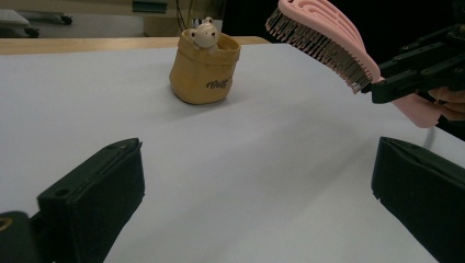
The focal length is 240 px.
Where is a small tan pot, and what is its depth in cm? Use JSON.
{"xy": [205, 68], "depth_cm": 28.1}
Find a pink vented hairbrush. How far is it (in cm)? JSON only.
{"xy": [322, 41], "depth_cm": 19.9}
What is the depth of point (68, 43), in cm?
38.8
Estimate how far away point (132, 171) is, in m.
0.080
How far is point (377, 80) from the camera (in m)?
0.216
